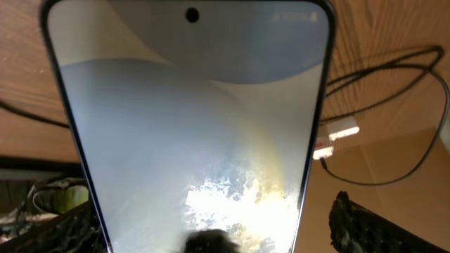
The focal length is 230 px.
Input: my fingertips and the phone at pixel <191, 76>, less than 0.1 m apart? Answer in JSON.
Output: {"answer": true}
